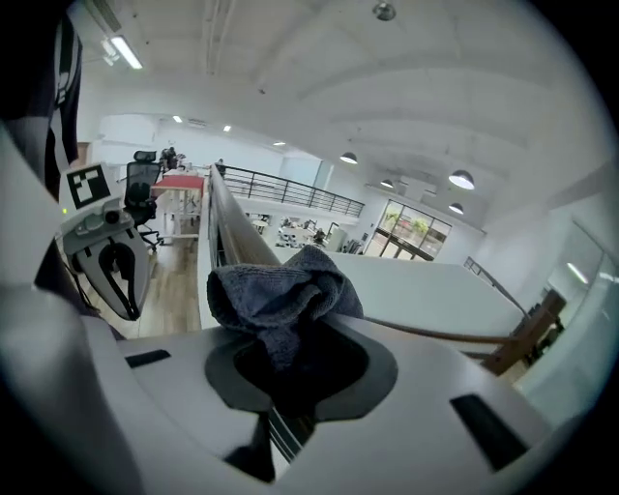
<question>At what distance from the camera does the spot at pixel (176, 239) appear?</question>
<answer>About 179.8 cm from the camera.</answer>
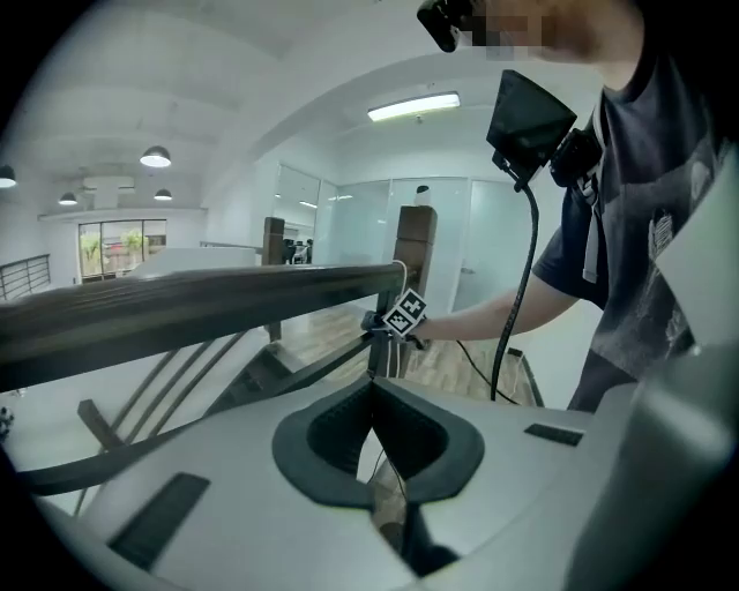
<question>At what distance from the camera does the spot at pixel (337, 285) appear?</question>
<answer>About 34.9 cm from the camera.</answer>
